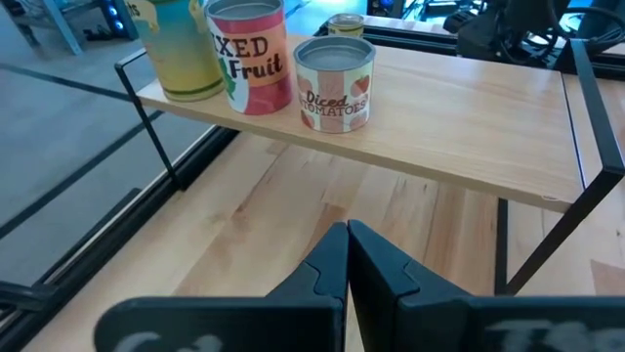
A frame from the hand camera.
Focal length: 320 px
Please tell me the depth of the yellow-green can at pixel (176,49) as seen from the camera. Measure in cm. 27.8 centimetres from the camera.
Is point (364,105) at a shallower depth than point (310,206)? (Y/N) Y
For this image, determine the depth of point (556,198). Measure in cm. Around 21.3 centimetres.
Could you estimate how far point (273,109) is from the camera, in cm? Around 29.3 centimetres.
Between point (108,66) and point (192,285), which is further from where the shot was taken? That would be point (108,66).
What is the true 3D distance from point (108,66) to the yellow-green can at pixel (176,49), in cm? Around 308.1 centimetres.
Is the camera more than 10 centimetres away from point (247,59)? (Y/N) Y
